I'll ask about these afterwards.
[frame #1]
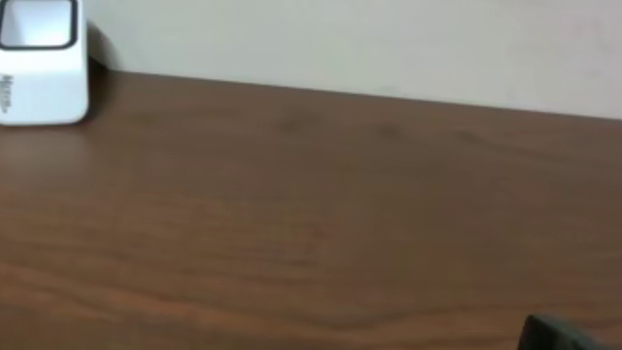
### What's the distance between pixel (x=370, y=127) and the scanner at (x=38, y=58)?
Roughly 29.7 cm

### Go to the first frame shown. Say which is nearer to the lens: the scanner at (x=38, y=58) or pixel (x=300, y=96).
The scanner at (x=38, y=58)

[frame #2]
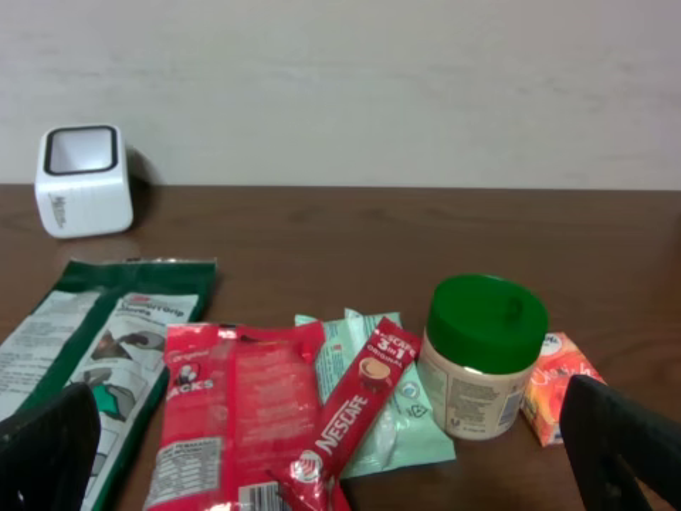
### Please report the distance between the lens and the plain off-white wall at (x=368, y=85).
Roughly 55.1 cm

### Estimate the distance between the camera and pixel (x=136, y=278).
Roughly 38.6 cm

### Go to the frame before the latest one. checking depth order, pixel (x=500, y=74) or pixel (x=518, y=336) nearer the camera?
Pixel (x=518, y=336)

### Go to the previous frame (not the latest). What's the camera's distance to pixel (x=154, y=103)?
Roughly 54.1 cm

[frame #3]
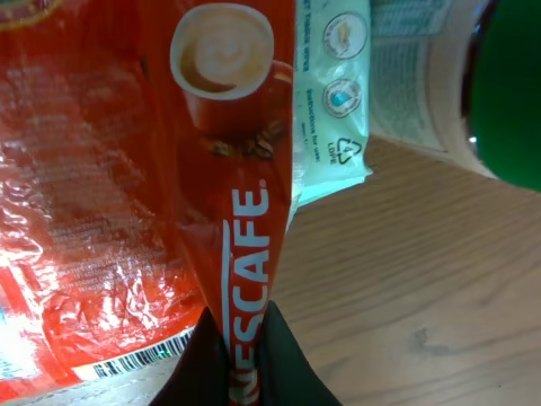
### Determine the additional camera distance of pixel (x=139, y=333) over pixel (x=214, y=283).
Roughly 3.1 cm

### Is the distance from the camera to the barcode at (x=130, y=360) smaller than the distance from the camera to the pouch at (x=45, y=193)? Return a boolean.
False

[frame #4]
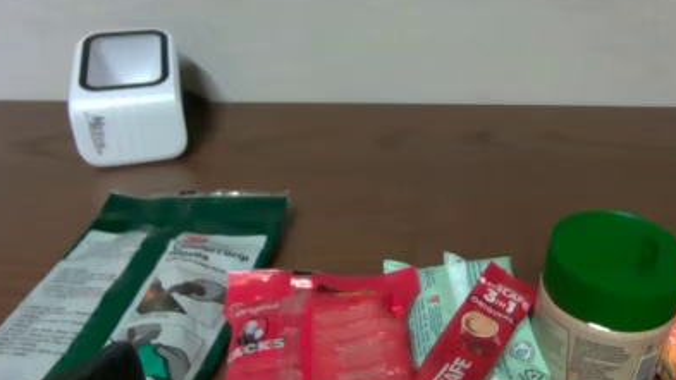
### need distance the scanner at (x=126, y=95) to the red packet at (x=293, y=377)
Roughly 31.6 cm

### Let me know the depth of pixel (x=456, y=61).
Roughly 57.8 cm

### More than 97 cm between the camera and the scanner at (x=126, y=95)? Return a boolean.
False

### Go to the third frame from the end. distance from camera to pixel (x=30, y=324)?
Roughly 33.9 cm

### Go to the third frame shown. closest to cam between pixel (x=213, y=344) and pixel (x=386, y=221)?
Pixel (x=213, y=344)

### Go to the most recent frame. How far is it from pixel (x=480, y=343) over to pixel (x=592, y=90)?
Roughly 41.2 cm

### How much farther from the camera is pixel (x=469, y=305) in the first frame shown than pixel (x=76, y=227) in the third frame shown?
28.5 cm

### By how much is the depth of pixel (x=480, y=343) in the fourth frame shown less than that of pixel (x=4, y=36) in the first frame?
18.0 cm

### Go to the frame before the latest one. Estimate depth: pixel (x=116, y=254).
Roughly 9.2 cm

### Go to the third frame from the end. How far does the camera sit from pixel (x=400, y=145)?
Roughly 59.2 cm

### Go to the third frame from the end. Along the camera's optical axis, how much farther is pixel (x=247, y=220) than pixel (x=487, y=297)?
Roughly 24.9 cm

